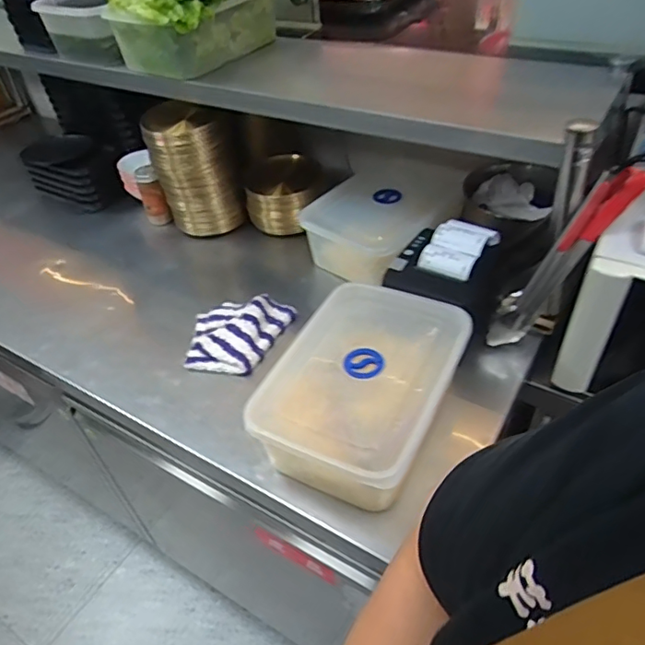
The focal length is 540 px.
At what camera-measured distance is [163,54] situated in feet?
3.191

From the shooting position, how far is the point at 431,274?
83.1cm

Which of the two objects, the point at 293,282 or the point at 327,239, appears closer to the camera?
the point at 327,239

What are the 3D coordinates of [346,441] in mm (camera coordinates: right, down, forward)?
(29, 141, 641)

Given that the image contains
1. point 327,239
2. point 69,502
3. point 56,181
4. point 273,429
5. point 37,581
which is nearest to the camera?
point 273,429

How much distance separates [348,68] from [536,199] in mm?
436

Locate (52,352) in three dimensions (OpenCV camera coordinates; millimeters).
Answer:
(-474, 53, 951)

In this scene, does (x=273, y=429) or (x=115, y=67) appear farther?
(x=115, y=67)

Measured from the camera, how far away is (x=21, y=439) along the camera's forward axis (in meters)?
1.655

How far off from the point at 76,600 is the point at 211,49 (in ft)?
4.526

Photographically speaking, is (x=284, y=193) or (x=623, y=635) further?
(x=284, y=193)

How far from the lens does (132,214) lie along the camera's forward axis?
1.295m

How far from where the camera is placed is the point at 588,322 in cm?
83.0

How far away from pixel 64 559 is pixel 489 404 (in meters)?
1.282

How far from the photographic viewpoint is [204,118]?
113.5 cm

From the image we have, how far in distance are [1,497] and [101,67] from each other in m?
1.304

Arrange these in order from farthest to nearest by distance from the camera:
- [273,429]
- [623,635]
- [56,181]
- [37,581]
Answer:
[37,581] → [56,181] → [273,429] → [623,635]

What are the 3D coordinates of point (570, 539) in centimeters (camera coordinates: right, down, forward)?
(9.8, 8.6, 21.4)

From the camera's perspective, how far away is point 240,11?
1.030 m

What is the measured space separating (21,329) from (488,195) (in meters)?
0.914

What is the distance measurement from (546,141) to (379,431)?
0.439 metres

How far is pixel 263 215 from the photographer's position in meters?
1.146

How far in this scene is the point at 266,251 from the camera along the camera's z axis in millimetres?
1192
